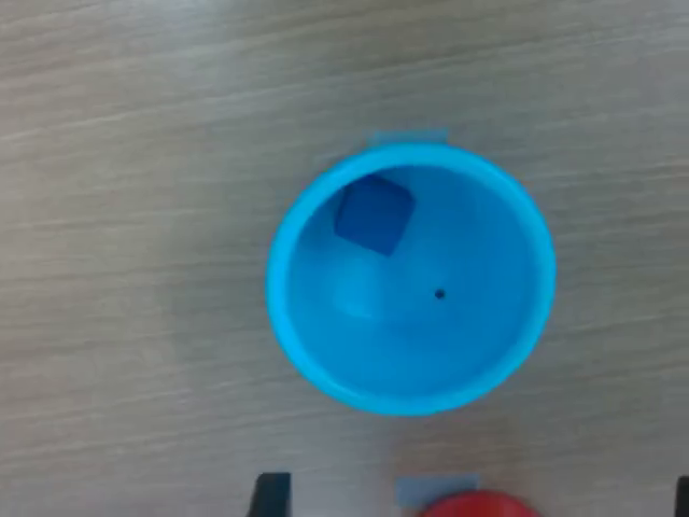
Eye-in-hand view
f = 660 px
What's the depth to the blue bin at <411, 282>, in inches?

approximately 11.9 in

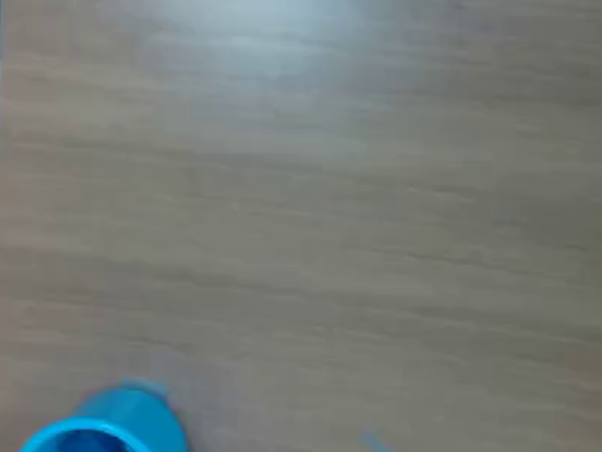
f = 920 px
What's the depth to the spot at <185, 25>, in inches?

approximately 22.7 in

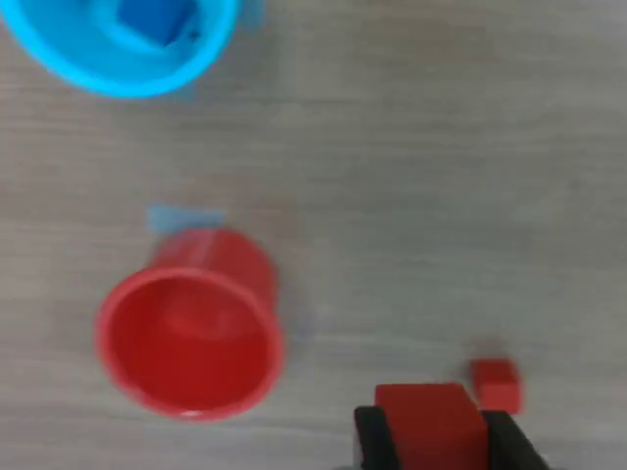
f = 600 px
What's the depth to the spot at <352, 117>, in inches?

approximately 13.0 in

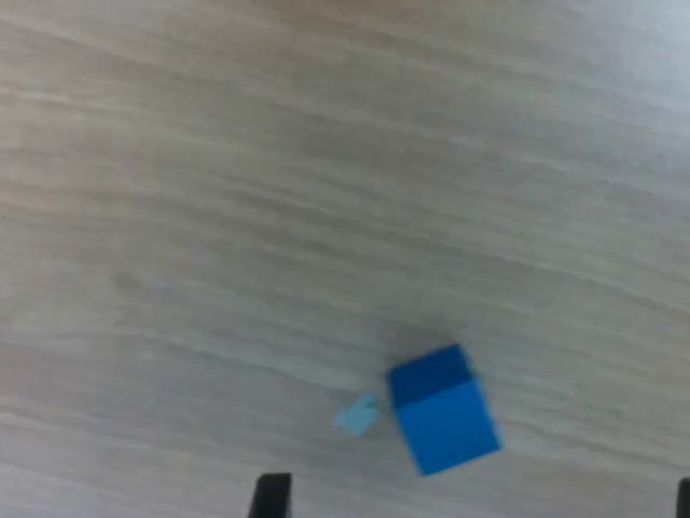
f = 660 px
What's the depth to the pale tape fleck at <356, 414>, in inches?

approximately 8.7 in

